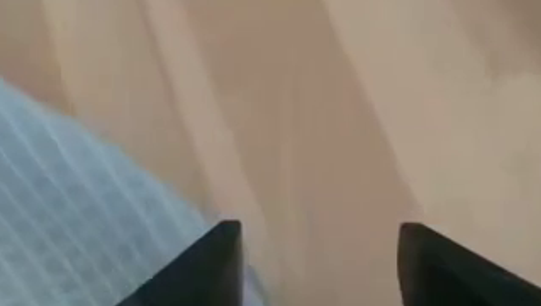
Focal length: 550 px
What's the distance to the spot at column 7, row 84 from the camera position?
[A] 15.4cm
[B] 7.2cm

[A] 15.4cm

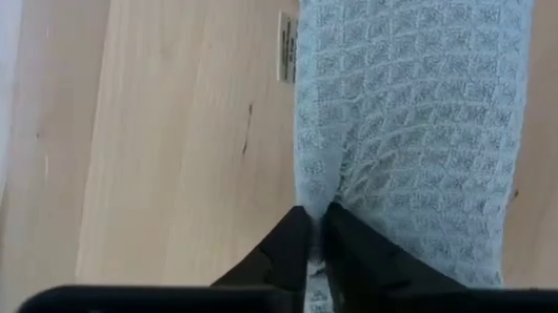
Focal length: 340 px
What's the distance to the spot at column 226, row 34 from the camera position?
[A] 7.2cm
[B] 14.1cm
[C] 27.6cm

[B] 14.1cm

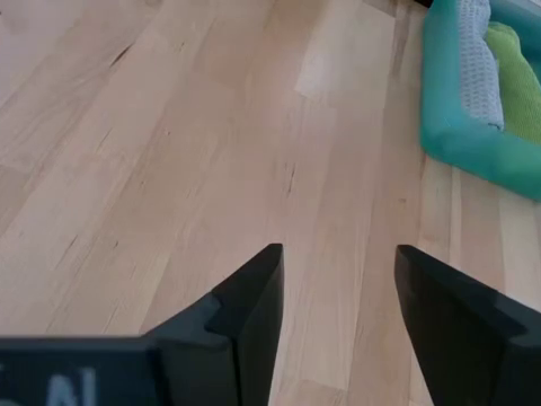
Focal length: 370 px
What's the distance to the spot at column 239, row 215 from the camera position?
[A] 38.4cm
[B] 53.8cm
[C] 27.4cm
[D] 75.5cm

[C] 27.4cm

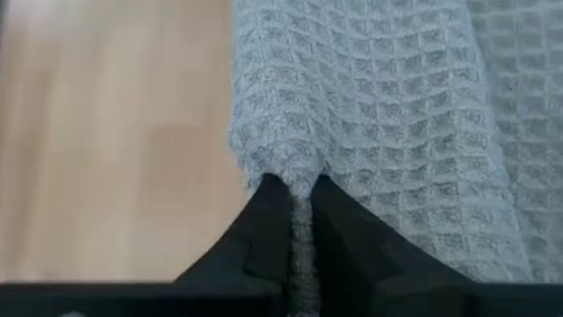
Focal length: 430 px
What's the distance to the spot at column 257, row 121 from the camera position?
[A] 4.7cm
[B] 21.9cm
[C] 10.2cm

[C] 10.2cm

